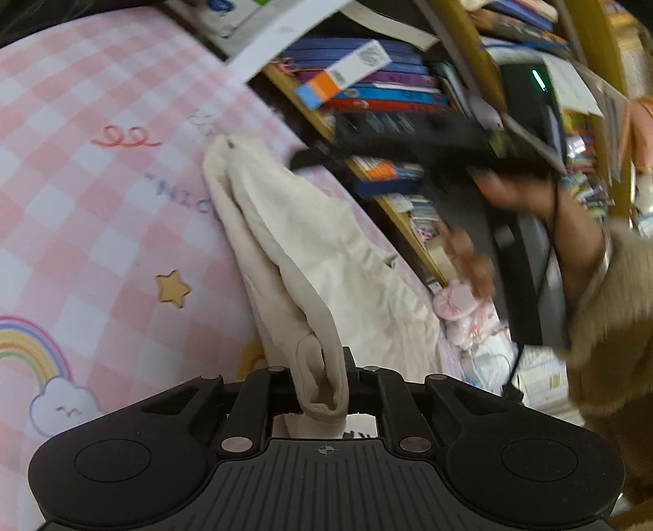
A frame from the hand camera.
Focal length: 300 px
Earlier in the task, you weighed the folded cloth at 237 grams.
Prompt: Which of the spot at pixel (310, 262) and the pink checked sheet at pixel (82, 163) is at the greater distance from the camera?
Response: The spot at pixel (310, 262)

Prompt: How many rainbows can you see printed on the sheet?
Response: One

Prompt: Straight-line distance, the pink checked sheet at pixel (82, 163) to the spot at pixel (310, 262)?
Response: Approximately 224 mm

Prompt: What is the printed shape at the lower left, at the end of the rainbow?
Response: A smiling cloud

Prompt: What's the z-distance of the surface at (273, 56) from the camera?
Response: Approximately 331 mm

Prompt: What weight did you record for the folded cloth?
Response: You recorded the folded cloth at 237 grams.

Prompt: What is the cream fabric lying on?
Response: A pink checked sheet

